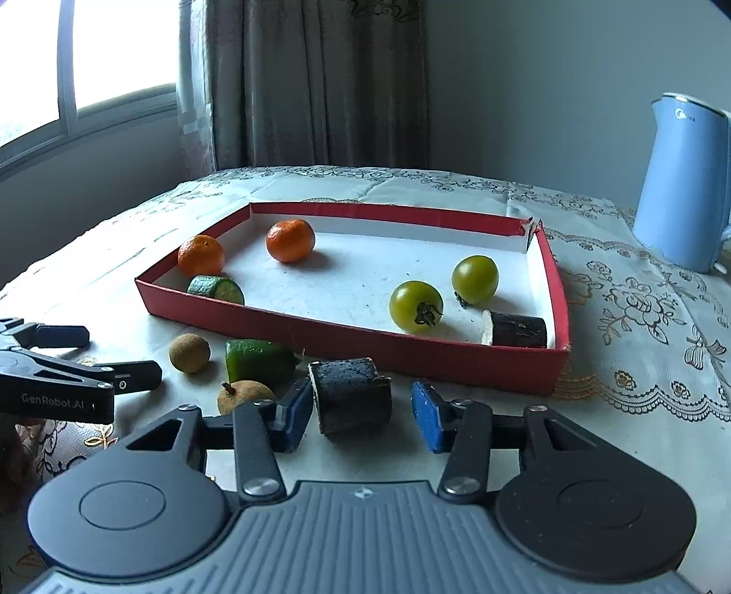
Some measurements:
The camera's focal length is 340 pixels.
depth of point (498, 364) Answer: I'd say 16.5 cm.
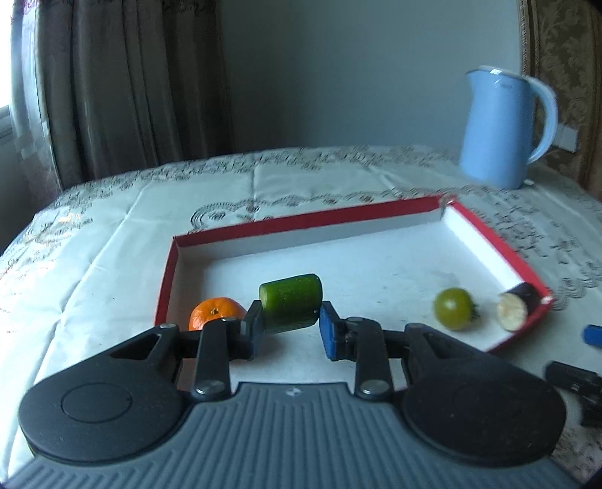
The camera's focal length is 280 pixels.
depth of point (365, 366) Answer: I'd say 7.0 cm.
